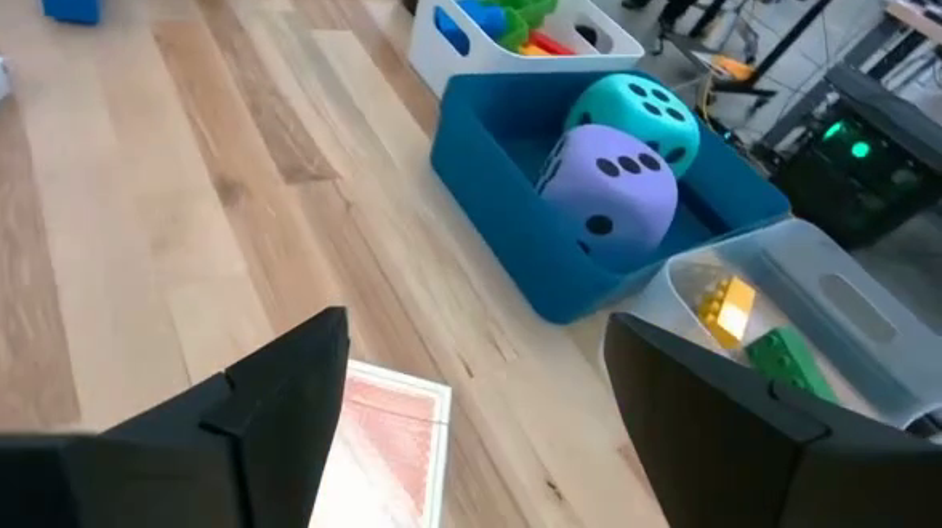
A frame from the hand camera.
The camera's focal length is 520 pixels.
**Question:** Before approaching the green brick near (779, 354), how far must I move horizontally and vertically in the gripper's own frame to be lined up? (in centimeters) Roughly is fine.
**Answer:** Move 23cm to the right and 14cm down.

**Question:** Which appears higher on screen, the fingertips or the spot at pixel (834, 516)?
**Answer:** In the image, the fingertips appear higher than the spot at pixel (834, 516).

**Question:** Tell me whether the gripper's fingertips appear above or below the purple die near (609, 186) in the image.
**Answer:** The gripper's fingertips appear below the purple die near (609, 186) in the image.

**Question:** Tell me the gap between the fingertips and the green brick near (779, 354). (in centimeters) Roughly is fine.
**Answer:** That's about 34cm.

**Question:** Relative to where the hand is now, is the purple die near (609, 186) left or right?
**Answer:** Right, no doubt.

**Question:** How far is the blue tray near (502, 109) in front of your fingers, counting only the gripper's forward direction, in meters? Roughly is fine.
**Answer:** 0.34m forward.

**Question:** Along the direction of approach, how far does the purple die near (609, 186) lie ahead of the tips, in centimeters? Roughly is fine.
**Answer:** 22cm more.

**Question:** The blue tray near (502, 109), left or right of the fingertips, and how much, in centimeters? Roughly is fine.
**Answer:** From here, 5cm to the right.

